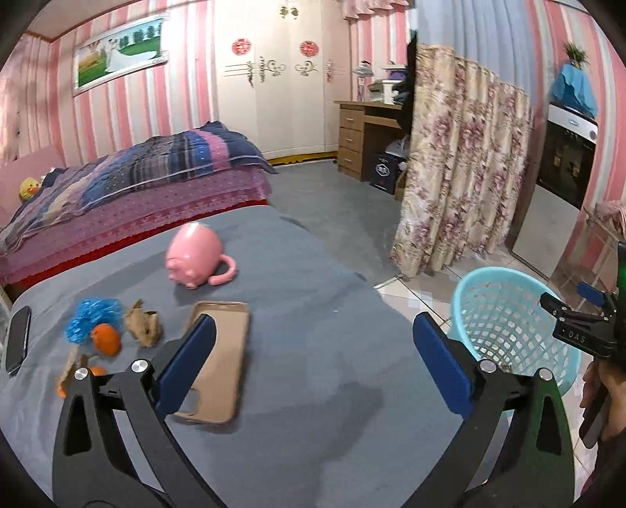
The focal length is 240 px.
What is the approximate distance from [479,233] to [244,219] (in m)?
1.164

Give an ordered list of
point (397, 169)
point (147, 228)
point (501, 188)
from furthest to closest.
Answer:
point (397, 169) > point (147, 228) > point (501, 188)

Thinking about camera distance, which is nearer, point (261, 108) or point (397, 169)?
point (397, 169)

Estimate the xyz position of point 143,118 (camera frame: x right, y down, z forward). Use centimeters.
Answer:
(-201.1, -154.7, 204.1)

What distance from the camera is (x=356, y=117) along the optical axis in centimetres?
188.2

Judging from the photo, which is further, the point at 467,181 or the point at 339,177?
the point at 339,177

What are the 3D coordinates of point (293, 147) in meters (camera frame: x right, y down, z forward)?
(-0.218, -1.156, 2.588)

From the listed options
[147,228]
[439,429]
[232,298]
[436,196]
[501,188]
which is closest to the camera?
[439,429]

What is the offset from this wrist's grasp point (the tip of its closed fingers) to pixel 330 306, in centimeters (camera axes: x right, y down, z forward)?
(2.2, 3.5, 15.7)

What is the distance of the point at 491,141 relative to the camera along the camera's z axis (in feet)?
2.395

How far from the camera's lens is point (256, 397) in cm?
19.2

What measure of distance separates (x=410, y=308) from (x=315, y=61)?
8.712 feet

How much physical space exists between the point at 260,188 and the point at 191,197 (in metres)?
0.353

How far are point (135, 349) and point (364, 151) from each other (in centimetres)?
211.5

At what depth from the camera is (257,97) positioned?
6.887 feet

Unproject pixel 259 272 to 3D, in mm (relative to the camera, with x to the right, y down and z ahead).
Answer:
(-75, 34, 339)

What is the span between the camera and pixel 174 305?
282mm

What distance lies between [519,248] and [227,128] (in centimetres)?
268.9

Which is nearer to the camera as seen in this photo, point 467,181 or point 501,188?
point 467,181

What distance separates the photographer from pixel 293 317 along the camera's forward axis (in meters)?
0.272

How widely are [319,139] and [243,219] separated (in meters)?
2.545

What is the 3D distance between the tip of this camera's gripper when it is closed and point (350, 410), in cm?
12.8

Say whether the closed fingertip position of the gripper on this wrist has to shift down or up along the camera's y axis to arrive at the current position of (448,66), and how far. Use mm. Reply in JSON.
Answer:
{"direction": "up", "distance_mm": 601}

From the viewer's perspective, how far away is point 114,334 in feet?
0.695

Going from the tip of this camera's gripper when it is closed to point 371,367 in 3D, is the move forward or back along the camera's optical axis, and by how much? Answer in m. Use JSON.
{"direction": "forward", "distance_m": 0.087}

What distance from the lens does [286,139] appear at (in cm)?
249.8

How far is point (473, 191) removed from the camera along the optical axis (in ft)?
2.718
